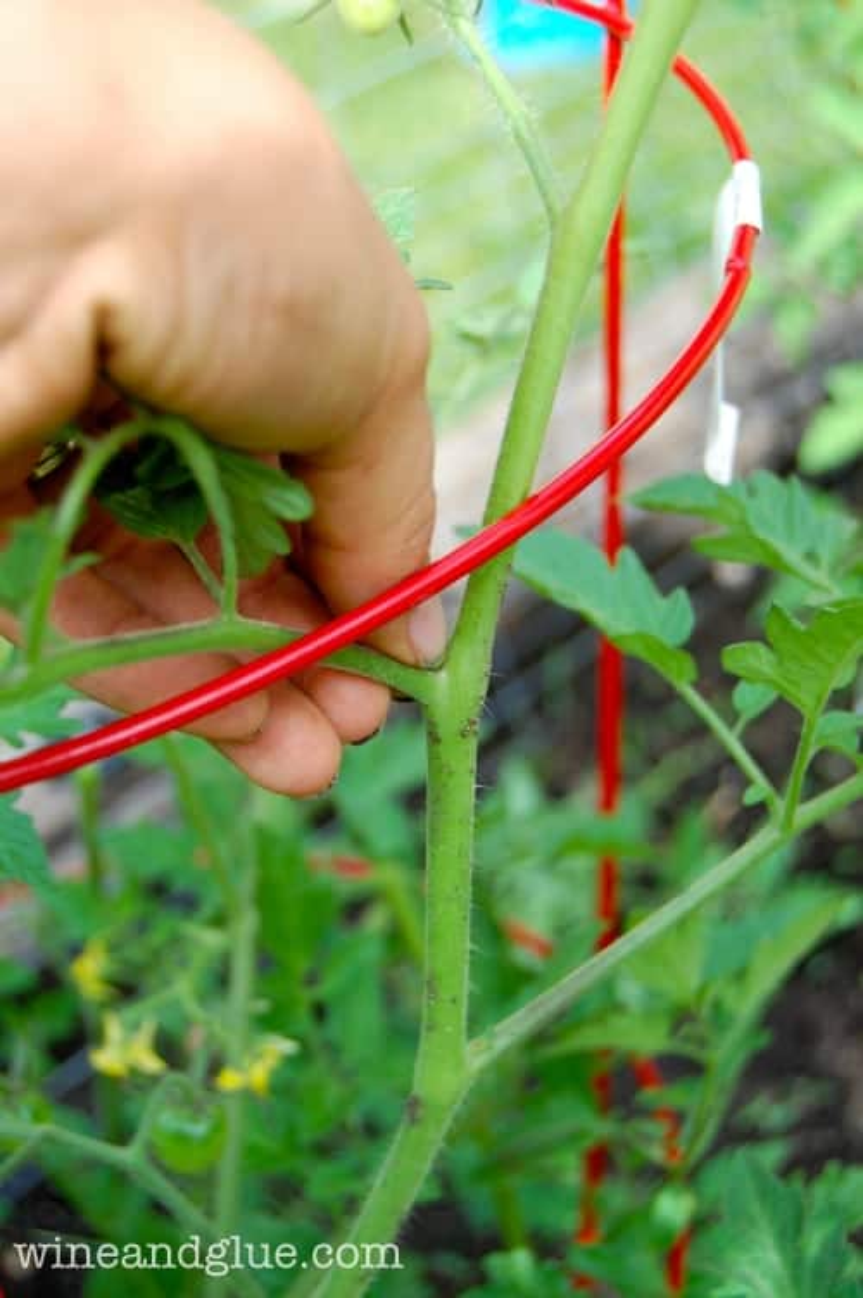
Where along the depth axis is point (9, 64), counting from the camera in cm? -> 36.3 cm
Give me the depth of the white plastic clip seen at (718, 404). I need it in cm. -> 52.8 cm
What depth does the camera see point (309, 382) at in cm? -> 39.5 cm
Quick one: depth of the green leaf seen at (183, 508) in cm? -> 43.6 cm
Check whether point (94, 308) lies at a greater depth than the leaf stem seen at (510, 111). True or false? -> False
